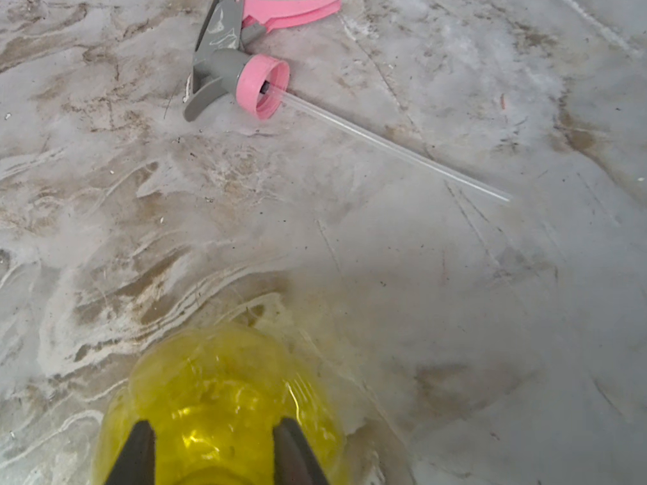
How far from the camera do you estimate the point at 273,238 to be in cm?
22.8

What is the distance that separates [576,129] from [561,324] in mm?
99

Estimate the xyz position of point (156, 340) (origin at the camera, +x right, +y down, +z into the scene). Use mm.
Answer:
(-84, 46, 207)

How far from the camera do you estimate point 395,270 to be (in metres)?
0.236

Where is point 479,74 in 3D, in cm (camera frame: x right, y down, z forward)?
(8.4, -9.0, 26.7)

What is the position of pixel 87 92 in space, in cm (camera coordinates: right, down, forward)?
(-14.0, -8.3, 22.6)

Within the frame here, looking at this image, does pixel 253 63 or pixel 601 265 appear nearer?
pixel 253 63

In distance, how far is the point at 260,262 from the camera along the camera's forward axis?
0.737ft

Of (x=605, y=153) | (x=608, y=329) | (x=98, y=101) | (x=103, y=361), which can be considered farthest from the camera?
(x=605, y=153)

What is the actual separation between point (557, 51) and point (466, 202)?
0.344 ft

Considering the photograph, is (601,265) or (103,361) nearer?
(103,361)

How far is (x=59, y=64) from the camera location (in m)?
0.226

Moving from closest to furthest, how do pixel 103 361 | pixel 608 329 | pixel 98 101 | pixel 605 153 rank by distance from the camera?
pixel 103 361 < pixel 98 101 < pixel 608 329 < pixel 605 153

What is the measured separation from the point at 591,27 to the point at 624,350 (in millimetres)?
167

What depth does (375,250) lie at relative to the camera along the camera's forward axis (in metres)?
0.236

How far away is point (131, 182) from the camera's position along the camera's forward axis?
0.220m

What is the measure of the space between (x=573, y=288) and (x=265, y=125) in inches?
6.68

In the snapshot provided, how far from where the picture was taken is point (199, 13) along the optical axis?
0.817 ft

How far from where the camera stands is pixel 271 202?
23.2 cm

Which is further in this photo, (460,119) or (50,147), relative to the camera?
(460,119)

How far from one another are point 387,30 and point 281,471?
24.4 centimetres

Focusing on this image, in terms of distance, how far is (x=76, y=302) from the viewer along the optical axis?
203 mm

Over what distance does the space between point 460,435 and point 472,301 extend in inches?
2.26
